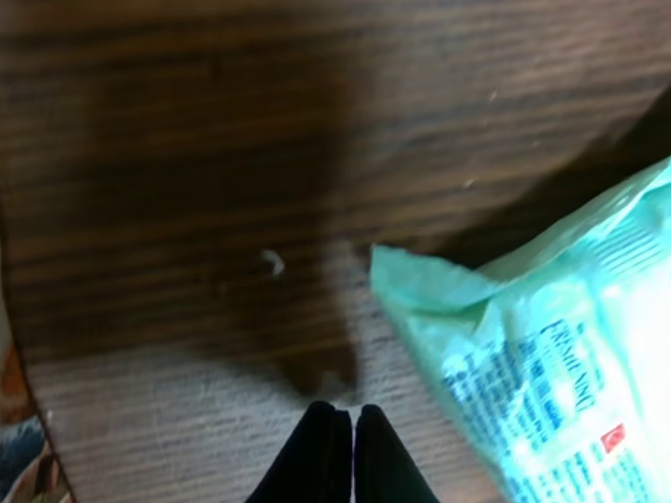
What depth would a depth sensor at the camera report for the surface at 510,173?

approximately 8.6 cm

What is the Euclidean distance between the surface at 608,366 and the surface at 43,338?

approximately 9.7 cm

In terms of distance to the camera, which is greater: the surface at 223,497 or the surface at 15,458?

the surface at 223,497

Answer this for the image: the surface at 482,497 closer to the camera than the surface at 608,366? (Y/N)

N

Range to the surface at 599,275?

approximately 7.0 cm

